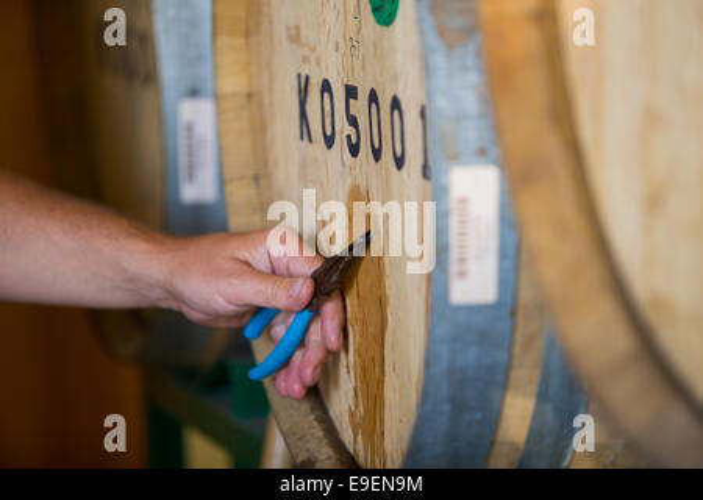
closest to cam between the blue handle tool located at (305, 316) and the white label on barrel located at (474, 235)?
Looks like the white label on barrel.

To grasp the blue handle tool located at (305, 316), what opening width is needed?
4.4 cm wide.

Guess the length of the white label on barrel located at (474, 235).
Maybe 8.7 cm.

Roughly how far is the blue handle tool located at (305, 316) from the white label on barrel located at (474, 235) in the actual scene?
Best guess: 32.6 cm.

length the blue handle tool located at (305, 316) please
16.1 cm or so.

